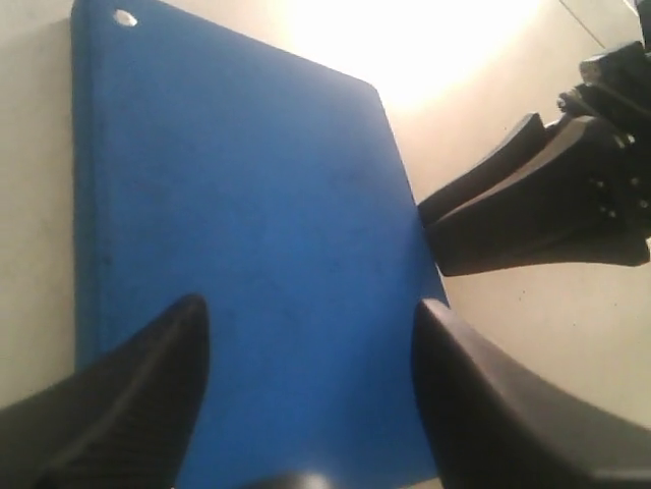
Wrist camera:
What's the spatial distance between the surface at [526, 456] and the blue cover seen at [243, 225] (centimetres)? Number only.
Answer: 12.3
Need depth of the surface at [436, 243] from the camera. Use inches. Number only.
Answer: 9.1
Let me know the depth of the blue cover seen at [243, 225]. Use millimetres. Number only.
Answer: 172
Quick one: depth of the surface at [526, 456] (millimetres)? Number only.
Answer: 65
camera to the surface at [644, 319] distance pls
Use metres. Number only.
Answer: 0.352
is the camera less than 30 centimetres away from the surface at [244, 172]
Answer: Yes
